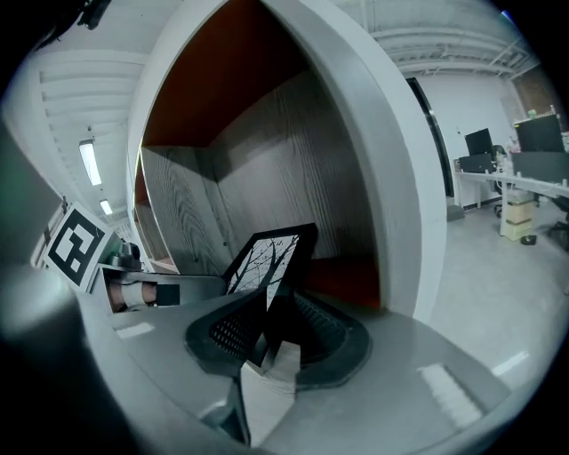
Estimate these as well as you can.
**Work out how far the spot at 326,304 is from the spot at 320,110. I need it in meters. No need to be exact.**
0.20

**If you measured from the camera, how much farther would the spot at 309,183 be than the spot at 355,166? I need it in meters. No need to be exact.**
0.03

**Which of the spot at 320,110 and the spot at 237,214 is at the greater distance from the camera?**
spot at 237,214

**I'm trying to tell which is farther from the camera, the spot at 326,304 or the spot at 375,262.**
spot at 375,262

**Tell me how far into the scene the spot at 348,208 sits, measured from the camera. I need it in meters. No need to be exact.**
0.16

